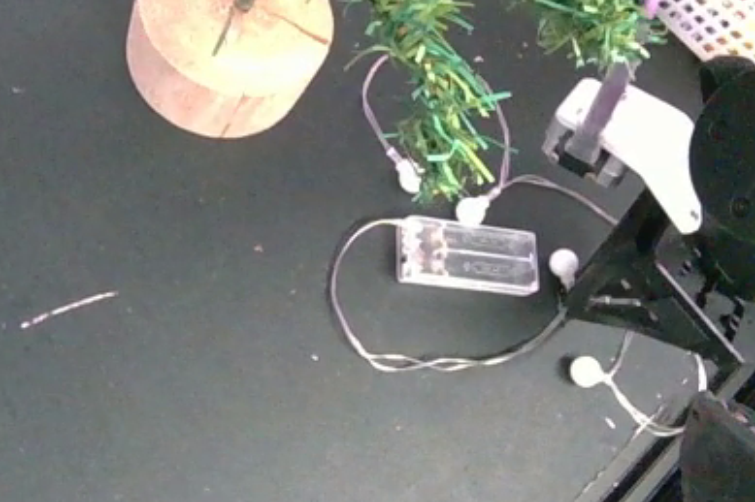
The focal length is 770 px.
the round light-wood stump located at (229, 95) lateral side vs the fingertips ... left
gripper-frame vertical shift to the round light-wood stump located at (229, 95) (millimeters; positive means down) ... 44
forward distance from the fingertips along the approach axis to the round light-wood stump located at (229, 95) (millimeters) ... 257
